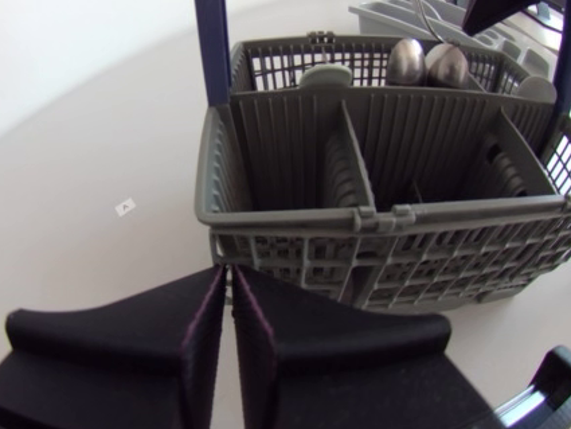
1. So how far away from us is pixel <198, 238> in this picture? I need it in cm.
That's 22.8 centimetres.
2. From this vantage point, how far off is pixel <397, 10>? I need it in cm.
That's 42.6 centimetres.
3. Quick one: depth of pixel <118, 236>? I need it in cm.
I'd estimate 23.2 centimetres.
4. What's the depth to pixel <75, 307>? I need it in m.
That's 0.189 metres.
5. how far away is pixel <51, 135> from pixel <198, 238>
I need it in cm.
~32.8 centimetres
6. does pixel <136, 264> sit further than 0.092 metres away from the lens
yes
